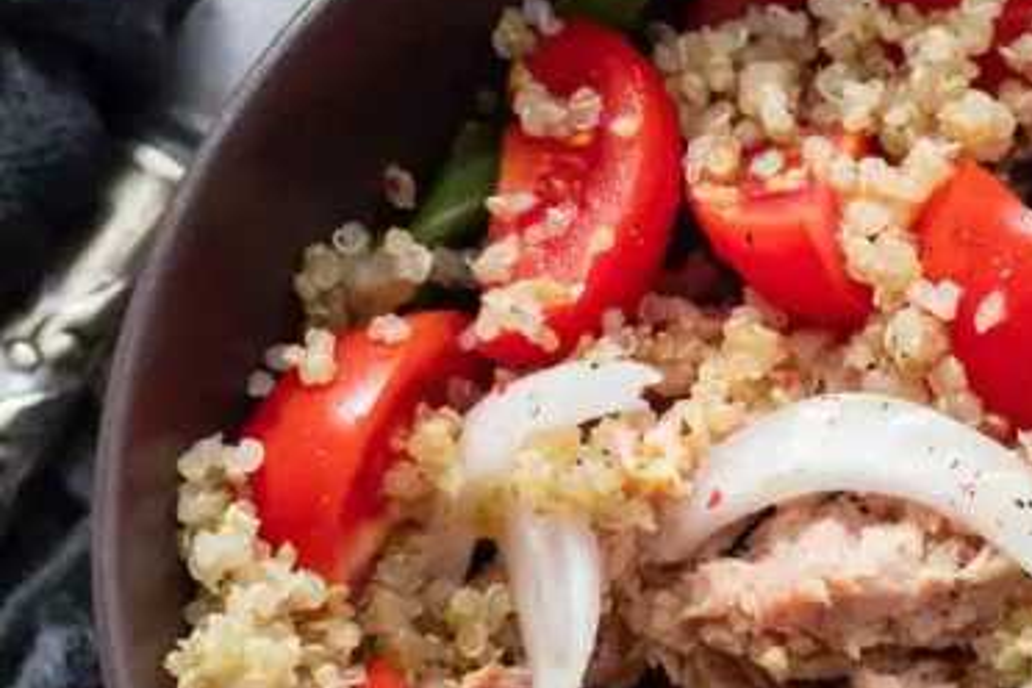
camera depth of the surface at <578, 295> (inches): 18
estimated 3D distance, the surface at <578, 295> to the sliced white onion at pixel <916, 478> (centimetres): 4
